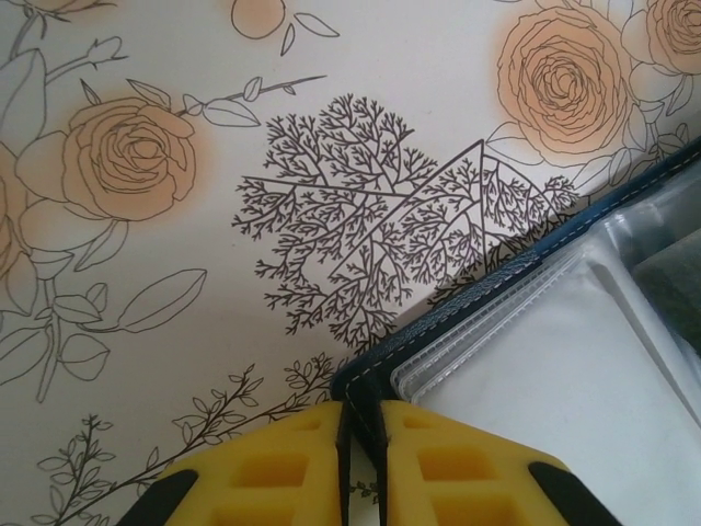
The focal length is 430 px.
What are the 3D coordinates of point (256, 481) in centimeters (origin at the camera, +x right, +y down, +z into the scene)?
(-1.6, 3.6, 7.1)

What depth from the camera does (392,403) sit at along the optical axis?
0.086 meters

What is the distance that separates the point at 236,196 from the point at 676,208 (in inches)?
4.36

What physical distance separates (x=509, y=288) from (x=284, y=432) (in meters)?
0.060

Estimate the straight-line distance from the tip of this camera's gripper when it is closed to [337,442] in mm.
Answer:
21

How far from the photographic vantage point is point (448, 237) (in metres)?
0.102

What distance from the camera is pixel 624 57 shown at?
0.112 m

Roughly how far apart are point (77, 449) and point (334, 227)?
7.0cm

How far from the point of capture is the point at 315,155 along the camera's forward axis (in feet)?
0.316

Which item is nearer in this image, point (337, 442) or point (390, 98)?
point (337, 442)

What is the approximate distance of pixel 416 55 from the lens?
0.101 m

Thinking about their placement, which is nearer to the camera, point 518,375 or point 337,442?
point 337,442

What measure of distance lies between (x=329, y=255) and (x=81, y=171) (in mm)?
54

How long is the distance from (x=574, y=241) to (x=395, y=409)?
61 millimetres

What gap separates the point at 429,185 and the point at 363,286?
2.9 cm

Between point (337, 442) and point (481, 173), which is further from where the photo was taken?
point (481, 173)

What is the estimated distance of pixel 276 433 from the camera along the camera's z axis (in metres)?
0.074

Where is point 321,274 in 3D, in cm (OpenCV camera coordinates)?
(-0.7, 0.2, 9.6)

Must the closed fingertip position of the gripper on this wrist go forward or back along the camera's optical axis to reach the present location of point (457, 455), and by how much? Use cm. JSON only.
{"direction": "back", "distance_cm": 2.4}

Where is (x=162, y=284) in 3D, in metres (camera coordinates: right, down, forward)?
(-0.040, 0.004, 0.090)

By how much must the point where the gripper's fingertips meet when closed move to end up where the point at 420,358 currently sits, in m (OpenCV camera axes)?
(0.013, -0.013, 0.002)

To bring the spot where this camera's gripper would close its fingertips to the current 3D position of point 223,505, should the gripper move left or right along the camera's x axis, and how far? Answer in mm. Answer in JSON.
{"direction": "left", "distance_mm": 20}

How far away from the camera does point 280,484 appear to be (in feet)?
0.230

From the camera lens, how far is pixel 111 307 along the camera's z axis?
0.288 ft

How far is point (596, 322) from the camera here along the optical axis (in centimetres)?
10.4
